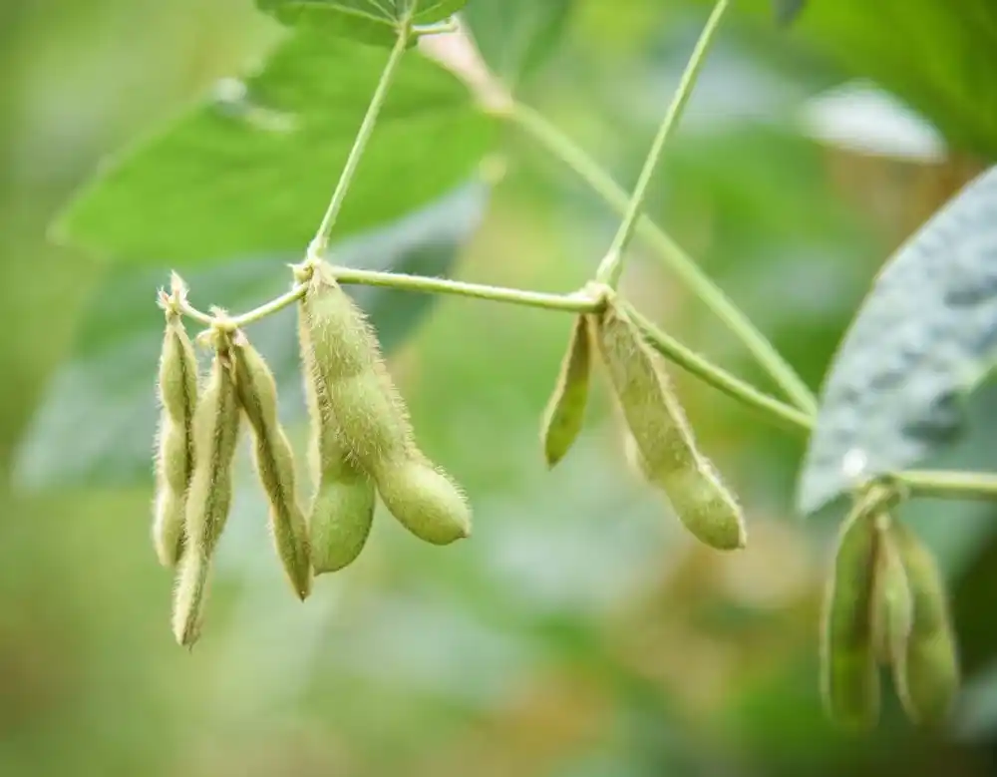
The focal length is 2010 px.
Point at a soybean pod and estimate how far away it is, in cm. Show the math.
Pixel: (206, 495)
Endpoints: (185, 644), (221, 336)
Span in the image = √((221 - 185)² + (644 - 336)²) = 310 px
Real span ≈ 4.4 cm
Depth = focal length · real span / span in the image = 2010 · 4.4 / 310 = 28.5 cm
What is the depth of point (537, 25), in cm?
42.6
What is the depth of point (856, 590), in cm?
33.1
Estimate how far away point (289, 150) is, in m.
0.388
